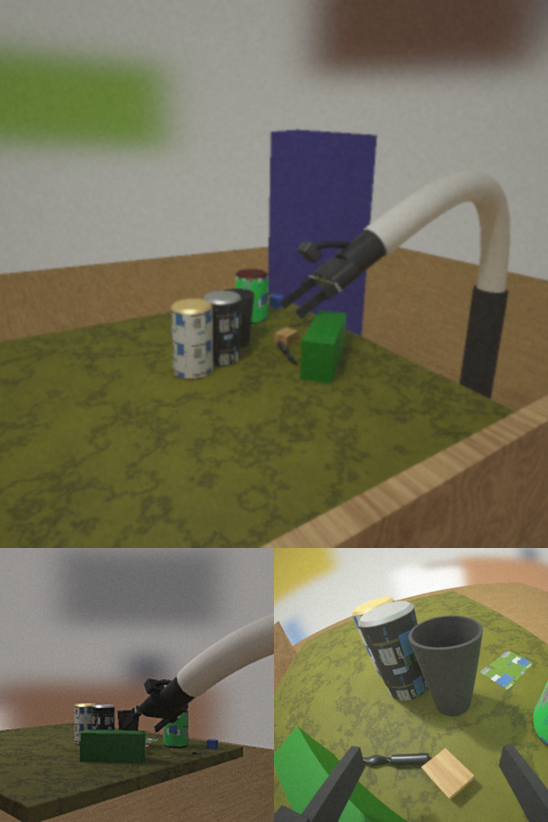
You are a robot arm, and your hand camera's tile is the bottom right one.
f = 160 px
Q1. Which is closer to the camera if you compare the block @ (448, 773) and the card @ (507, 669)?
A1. block

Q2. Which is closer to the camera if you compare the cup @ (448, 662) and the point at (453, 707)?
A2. cup @ (448, 662)

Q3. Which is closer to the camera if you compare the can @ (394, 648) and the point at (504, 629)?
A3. can @ (394, 648)

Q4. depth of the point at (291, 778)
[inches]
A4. 4.0

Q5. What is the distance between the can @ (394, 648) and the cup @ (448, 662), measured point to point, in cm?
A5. 6.7

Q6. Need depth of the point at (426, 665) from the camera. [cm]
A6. 13.8

